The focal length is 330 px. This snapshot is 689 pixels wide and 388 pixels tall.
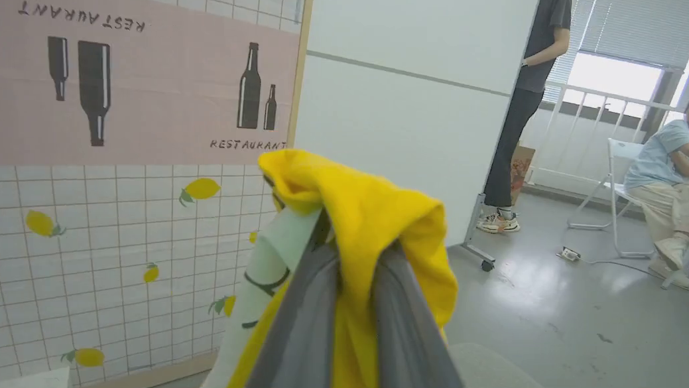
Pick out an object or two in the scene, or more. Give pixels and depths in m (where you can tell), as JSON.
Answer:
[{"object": "garment", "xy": [368, 216]}, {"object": "chair", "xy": [625, 151], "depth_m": 2.381}, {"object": "white partition", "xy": [422, 84], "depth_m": 1.186}]

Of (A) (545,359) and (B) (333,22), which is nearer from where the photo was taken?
(B) (333,22)

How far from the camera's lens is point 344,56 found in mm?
978

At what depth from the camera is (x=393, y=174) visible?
49.28 inches

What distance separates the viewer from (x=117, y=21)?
522 millimetres

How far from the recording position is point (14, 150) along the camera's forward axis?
517 mm

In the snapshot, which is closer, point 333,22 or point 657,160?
point 333,22

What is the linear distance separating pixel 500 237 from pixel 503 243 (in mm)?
87

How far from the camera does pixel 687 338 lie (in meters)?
1.617

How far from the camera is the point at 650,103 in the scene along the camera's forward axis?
2.936 metres

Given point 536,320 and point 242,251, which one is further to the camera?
point 536,320

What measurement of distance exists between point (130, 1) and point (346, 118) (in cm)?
66.4

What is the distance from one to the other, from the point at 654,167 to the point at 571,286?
1.112 meters

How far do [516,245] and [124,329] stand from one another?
2.346 metres

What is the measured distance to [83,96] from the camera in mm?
540

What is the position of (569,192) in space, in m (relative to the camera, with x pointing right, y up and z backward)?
(2.244, 0.022, -3.187)

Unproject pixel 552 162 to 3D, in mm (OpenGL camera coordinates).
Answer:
(2100, 324, -3224)

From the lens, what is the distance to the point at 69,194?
585 millimetres
